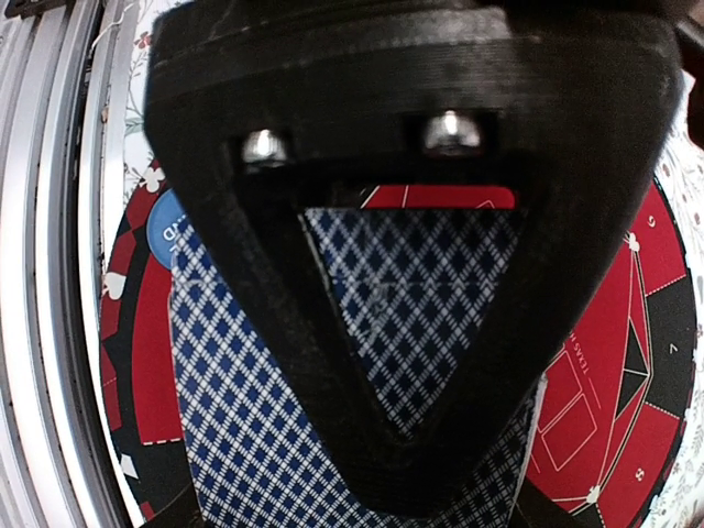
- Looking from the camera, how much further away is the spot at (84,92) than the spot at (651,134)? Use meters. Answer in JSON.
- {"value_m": 0.165}
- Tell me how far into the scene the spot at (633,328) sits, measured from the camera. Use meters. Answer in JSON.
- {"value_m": 0.236}
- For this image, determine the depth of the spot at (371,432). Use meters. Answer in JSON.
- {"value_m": 0.055}
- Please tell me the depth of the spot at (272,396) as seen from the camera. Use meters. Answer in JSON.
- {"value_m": 0.063}
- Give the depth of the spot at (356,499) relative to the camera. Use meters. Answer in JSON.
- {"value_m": 0.060}
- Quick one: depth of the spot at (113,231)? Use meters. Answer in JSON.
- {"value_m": 0.175}
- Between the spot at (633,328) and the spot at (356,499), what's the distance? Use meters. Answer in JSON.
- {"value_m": 0.282}
